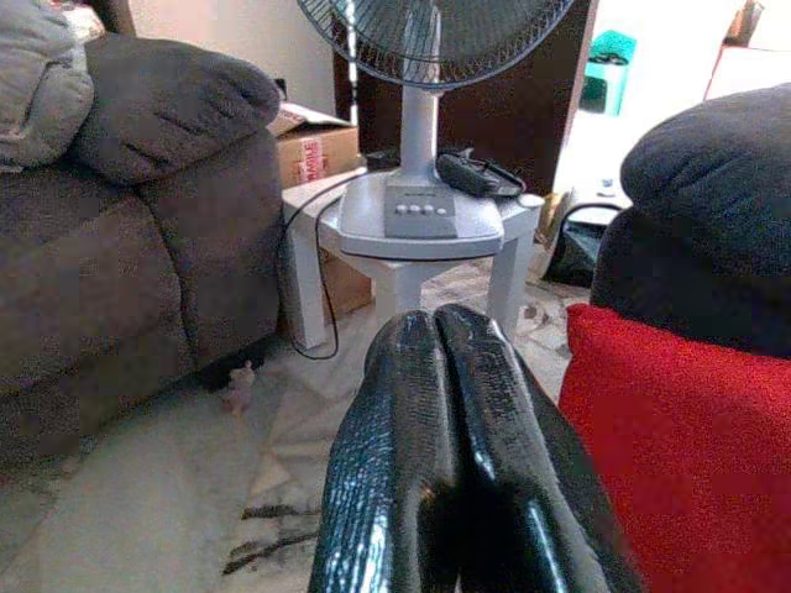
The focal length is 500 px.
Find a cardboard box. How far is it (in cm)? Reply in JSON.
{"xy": [317, 142], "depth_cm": 91.7}
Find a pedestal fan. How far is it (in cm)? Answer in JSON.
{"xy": [429, 46], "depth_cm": 54.5}
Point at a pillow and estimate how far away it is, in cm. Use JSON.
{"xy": [174, 101], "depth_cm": 63.0}
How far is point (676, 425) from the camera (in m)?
0.381
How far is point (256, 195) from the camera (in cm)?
78.9
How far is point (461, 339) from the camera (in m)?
0.076
